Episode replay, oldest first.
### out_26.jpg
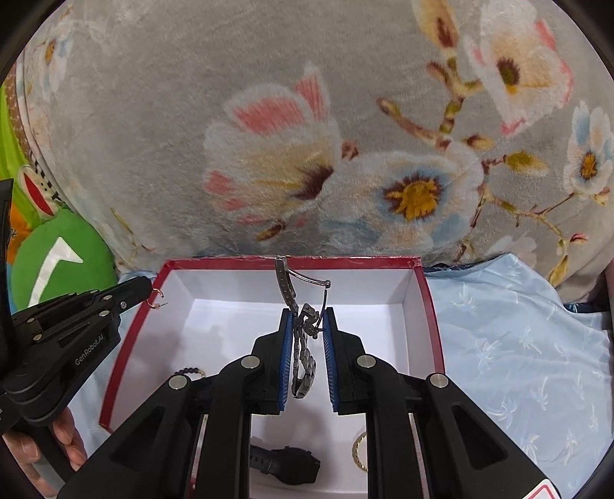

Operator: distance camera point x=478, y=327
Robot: about 25.1cm
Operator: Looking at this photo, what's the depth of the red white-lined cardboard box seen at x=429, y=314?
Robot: about 19.8cm
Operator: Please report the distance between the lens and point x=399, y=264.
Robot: about 24.5cm
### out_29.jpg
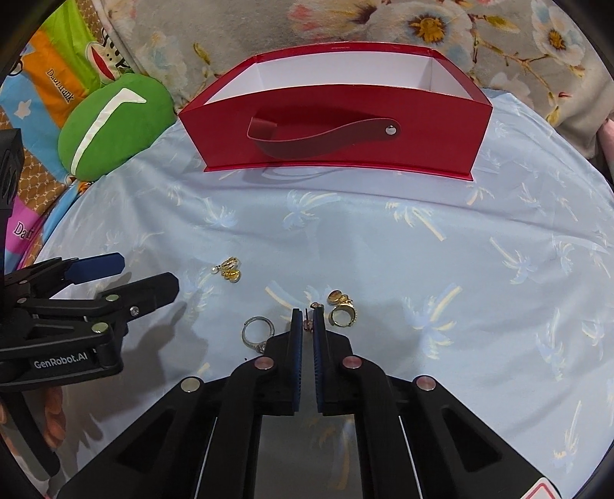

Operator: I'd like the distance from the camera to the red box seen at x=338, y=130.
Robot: about 18.2cm
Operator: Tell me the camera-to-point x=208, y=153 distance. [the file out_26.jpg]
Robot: about 23.7cm
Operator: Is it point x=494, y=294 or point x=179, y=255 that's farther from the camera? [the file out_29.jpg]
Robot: point x=179, y=255
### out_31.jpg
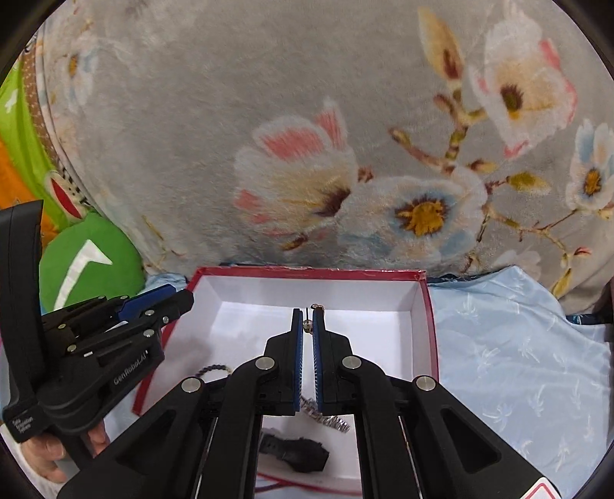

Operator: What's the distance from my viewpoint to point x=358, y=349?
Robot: about 30.1cm
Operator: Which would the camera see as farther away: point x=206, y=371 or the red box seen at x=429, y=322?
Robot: point x=206, y=371
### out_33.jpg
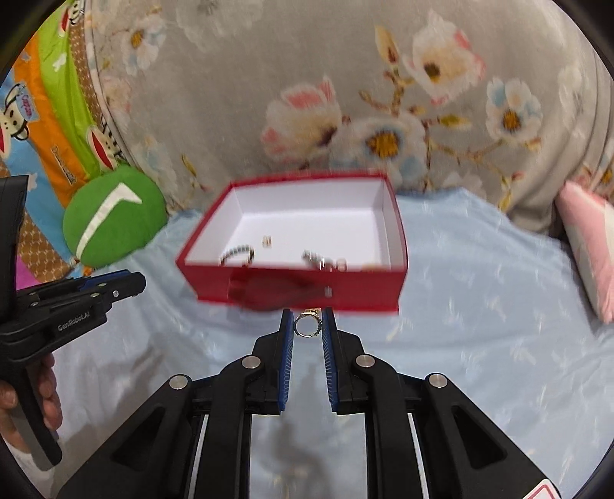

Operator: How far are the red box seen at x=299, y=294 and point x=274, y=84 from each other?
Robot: about 38.7cm
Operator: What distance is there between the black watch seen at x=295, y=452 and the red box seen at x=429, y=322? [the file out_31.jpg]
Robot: about 21.2cm
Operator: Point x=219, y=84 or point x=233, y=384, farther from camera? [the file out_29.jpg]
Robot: point x=219, y=84
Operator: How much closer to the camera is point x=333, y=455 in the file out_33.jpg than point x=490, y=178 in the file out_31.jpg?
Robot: 4.0cm
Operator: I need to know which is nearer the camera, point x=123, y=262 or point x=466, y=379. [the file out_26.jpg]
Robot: point x=466, y=379
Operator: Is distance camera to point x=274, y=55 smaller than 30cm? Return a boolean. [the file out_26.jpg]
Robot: true
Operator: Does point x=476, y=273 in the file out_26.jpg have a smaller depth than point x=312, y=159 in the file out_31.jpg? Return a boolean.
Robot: false
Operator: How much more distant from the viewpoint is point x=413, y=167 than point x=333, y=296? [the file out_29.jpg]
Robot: about 7.4cm
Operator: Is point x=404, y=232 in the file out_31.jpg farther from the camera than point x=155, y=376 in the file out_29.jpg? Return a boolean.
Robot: true
